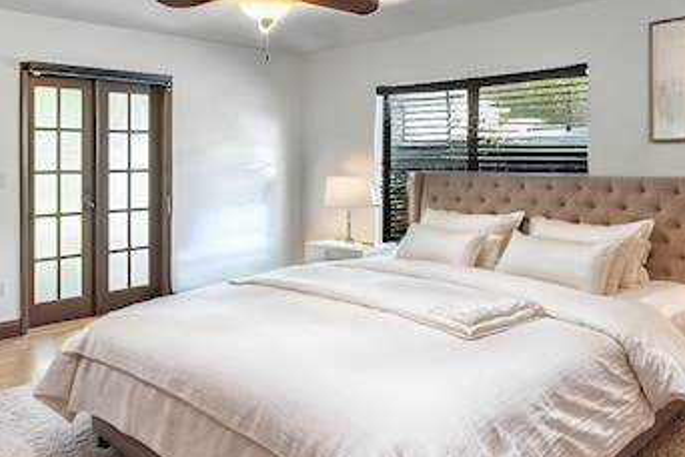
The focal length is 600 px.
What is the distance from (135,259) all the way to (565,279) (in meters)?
3.39

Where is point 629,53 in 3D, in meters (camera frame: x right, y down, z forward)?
(1.86, -1.17, 4.17)

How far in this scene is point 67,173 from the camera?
4544mm

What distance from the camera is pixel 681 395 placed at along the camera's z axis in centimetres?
276

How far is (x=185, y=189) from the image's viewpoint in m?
5.25

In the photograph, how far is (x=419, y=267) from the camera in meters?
3.83

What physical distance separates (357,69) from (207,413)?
418 centimetres

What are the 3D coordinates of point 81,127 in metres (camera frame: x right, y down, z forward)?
(-2.13, -0.81, 4.58)

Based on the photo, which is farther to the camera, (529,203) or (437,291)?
(529,203)

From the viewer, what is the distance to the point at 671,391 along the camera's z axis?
2.74 metres

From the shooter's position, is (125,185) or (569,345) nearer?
(569,345)

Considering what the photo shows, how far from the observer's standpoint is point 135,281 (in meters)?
5.15

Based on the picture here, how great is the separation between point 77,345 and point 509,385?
1818mm

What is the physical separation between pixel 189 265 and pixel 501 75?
308cm

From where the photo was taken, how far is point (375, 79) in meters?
5.51

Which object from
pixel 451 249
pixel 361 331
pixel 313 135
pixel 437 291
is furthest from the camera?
pixel 313 135

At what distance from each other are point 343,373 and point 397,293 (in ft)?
3.51

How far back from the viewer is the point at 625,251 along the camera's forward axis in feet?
12.4

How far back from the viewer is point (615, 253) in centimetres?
370

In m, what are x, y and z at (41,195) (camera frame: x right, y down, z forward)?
(-2.35, -0.25, 4.40)

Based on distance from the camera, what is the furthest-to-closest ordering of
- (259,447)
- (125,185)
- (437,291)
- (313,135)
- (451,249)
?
(313,135) → (125,185) → (451,249) → (437,291) → (259,447)

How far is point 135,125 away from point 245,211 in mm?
1386

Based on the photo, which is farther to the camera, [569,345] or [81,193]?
[81,193]
